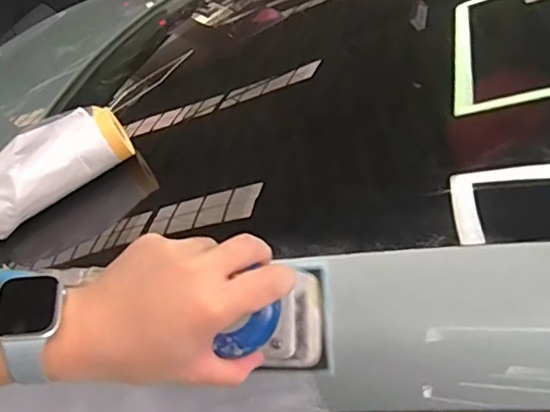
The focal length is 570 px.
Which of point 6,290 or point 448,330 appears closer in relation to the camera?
point 6,290

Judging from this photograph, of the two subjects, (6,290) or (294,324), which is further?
(294,324)

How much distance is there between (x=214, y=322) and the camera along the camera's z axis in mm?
340

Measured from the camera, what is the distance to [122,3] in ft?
5.053

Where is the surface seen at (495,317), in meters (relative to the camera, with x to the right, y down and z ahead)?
(0.144, 0.074, 0.418)

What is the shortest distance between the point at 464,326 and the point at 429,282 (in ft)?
0.117

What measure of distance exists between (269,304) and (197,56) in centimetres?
125.1

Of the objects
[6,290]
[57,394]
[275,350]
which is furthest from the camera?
[57,394]

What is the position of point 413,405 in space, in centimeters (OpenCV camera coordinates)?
(9.1, 13.6, 41.9)

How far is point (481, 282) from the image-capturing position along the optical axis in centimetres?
42.5

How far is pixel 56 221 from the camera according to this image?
65.2cm

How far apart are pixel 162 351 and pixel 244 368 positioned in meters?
0.064

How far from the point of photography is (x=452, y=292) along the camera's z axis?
1.398 ft

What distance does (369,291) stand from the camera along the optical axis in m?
0.436

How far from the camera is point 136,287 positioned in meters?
0.345

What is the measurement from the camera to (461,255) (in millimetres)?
433

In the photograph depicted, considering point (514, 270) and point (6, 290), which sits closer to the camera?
point (6, 290)

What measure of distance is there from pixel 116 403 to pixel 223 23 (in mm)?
1192

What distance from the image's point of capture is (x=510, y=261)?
42.5 centimetres

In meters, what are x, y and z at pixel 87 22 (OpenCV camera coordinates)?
(-0.488, -0.479, 1.419)

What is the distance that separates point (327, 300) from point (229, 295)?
0.116 meters

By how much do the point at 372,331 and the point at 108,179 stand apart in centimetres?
37.0

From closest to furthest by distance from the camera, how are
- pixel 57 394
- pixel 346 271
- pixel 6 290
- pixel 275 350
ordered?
1. pixel 6 290
2. pixel 275 350
3. pixel 346 271
4. pixel 57 394
